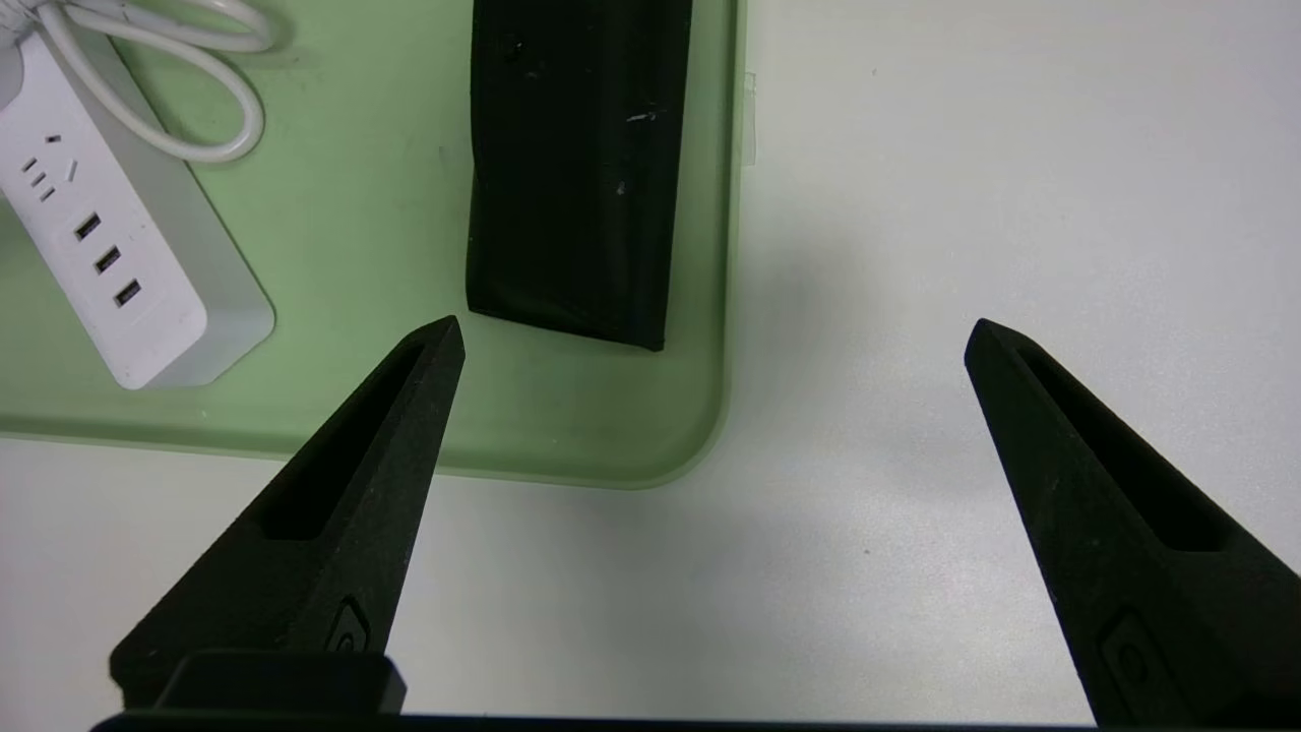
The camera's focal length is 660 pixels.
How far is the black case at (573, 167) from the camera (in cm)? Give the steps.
Physical size ≈ 6.4 cm
Endpoints: (473, 160), (678, 176)
Size in pixels = √((678 - 473)² + (176 - 160)²) = 206 px
Distance = focal length · physical size / size in pixels = 660 · 6.4 / 206 = 20.5 cm
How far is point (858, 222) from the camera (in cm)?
21.6
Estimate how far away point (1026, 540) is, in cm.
21.2
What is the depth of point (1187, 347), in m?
0.201
